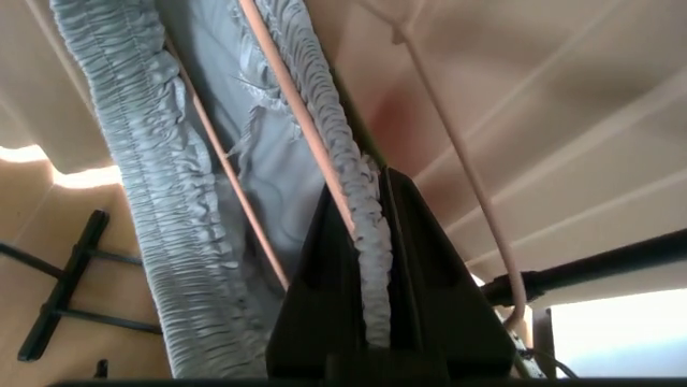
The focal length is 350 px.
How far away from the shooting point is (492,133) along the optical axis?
2.070 ft

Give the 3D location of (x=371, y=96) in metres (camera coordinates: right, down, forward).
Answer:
(0.051, -0.166, 0.594)

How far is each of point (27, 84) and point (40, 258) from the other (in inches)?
18.25

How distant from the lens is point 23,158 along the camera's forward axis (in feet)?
2.940

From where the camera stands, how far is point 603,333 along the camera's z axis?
0.961m

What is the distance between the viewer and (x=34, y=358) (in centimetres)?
77.7

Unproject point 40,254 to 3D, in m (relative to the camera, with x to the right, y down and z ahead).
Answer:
(-0.738, 0.148, 0.838)

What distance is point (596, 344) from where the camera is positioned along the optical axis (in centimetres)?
96.7

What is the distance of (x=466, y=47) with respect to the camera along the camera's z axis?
46.6 cm

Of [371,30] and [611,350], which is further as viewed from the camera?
[611,350]

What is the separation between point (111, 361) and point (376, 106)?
2.807 feet

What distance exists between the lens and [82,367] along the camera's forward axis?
0.805 meters

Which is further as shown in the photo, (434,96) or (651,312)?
(651,312)

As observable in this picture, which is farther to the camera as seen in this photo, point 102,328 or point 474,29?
point 102,328

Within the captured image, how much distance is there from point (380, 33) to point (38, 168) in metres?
0.971

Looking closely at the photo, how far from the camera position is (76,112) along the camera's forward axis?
677 millimetres

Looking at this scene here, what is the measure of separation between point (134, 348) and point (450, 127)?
2.923ft

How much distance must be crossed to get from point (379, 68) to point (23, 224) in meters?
0.948

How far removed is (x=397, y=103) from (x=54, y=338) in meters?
0.940

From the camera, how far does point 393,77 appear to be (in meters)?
0.541

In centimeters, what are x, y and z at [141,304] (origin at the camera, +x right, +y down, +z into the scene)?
(-51.3, 28.4, 88.0)
